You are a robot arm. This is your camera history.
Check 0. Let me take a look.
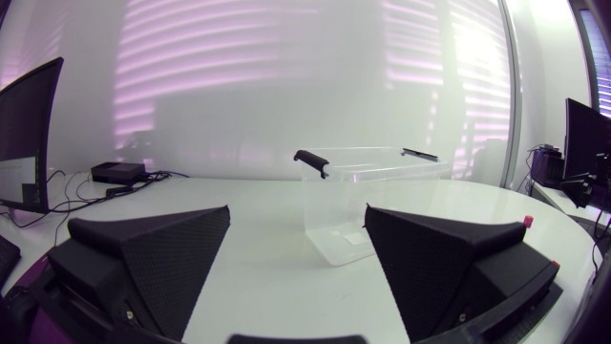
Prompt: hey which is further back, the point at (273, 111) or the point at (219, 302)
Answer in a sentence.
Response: Comparing the point at (219, 302) and the point at (273, 111), the more distant object is the point at (273, 111).

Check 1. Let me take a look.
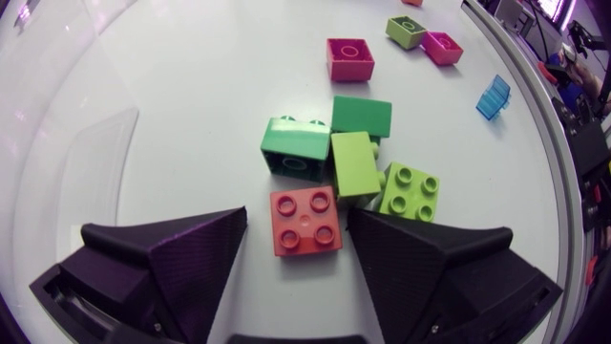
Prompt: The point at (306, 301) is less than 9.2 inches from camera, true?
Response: Yes

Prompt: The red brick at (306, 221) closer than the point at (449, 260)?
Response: No

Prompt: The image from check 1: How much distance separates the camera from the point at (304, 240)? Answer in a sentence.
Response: The estimated depth of the point at (304, 240) from the camera is 3.7 inches.

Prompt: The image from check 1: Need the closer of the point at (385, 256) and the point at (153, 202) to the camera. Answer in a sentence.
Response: Comparing the point at (385, 256) and the point at (153, 202), the smaller distance from the camera belongs to the point at (385, 256).

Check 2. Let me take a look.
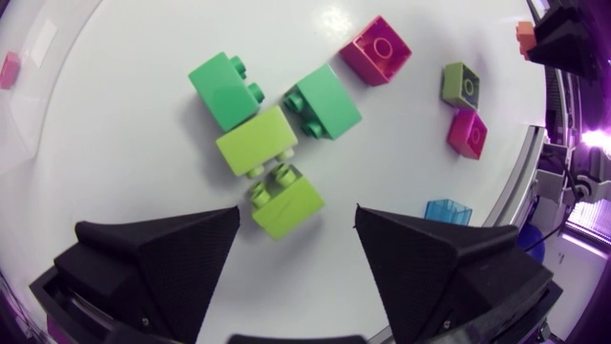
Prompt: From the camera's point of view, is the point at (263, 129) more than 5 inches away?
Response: No

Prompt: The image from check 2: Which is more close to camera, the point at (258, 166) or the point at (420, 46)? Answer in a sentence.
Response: Looking at the point at (258, 166) and the point at (420, 46), what sits nearer the lens is the point at (258, 166).

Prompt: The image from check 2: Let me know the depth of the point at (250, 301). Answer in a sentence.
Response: The point at (250, 301) appears at a camera distance of 5.4 inches.

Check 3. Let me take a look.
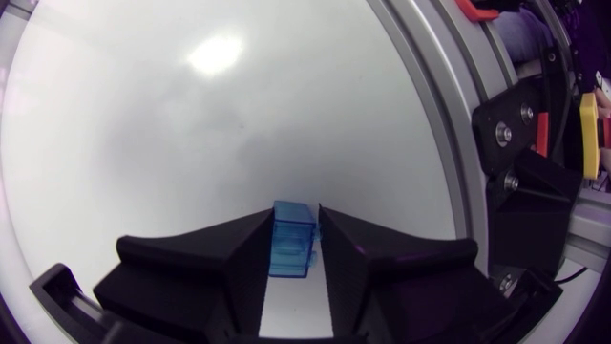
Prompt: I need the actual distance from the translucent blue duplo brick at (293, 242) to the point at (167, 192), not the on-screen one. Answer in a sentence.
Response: The distance separating the translucent blue duplo brick at (293, 242) and the point at (167, 192) is roughly 3.5 inches.

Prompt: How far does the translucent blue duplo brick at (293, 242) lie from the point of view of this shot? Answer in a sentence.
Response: Seen from the camera, the translucent blue duplo brick at (293, 242) lies at a depth of 3.9 inches.

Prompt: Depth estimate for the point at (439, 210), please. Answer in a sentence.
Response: The range from the camera to the point at (439, 210) is 5.0 inches.

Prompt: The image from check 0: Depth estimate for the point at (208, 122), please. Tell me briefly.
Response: The camera depth at the point at (208, 122) is 29.6 inches.

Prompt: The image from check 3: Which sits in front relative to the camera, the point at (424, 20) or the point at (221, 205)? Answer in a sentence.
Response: Of the point at (424, 20) and the point at (221, 205), the one in front from the camera's view is the point at (424, 20).

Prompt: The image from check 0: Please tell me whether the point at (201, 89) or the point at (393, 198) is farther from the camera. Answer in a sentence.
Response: Between the point at (201, 89) and the point at (393, 198), the more distant from the lens is the point at (201, 89).

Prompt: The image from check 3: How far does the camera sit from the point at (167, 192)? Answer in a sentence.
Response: The point at (167, 192) has a depth from the camera of 4.9 inches.

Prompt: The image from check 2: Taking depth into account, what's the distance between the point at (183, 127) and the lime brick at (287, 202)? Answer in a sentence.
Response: The Euclidean distance from the point at (183, 127) to the lime brick at (287, 202) measures 2.8 inches.

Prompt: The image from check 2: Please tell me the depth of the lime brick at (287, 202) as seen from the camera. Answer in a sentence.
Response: The lime brick at (287, 202) has a depth from the camera of 4.2 inches.

